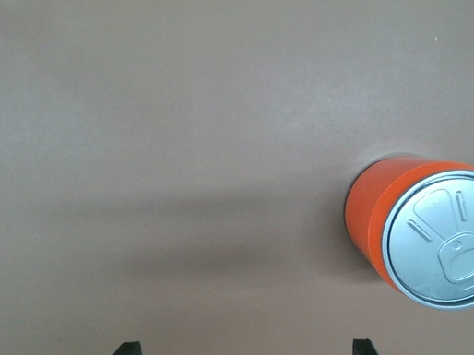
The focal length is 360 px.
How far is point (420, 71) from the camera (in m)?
0.56
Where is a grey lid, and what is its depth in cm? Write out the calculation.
Pixel: (455, 239)
Opposite edges: (455, 171), (455, 308)
Span in pixels = 308 - 171 = 137 px
Real span ≈ 16.2 cm
Distance = focal length * real span / span in pixels = 360 * 16.2 / 137 = 42.6 cm
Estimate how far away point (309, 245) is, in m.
0.62
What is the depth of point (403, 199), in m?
0.40
